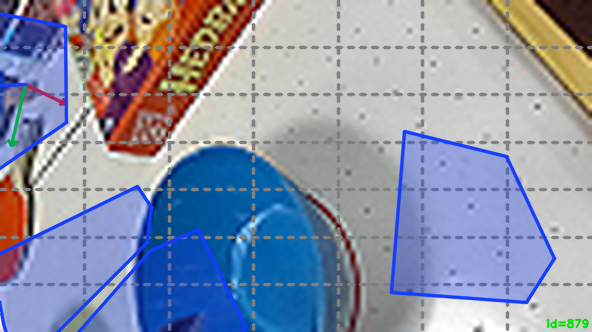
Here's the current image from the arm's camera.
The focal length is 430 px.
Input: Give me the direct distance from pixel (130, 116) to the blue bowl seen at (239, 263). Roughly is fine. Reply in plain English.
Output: 0.15m or so.
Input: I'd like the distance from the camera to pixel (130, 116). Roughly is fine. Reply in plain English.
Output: Around 0.34m.
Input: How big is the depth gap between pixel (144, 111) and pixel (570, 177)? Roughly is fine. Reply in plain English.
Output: Approximately 0.15m.
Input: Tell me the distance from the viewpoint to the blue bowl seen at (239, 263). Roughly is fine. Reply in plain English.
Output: That's 0.31m.
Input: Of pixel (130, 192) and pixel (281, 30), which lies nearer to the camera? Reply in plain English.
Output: The nearer one is pixel (281, 30).
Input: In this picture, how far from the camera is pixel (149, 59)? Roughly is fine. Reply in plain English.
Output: The camera is 0.33m from pixel (149, 59).
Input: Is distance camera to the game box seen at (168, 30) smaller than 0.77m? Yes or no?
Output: Yes.
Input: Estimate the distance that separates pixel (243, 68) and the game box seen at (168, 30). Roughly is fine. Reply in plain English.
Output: About 0.06m.
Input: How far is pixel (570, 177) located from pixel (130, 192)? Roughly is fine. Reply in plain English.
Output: 0.37m or so.
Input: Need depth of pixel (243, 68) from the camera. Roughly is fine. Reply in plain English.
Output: It's 0.33m away.
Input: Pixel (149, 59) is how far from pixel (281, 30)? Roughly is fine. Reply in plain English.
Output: approx 0.11m
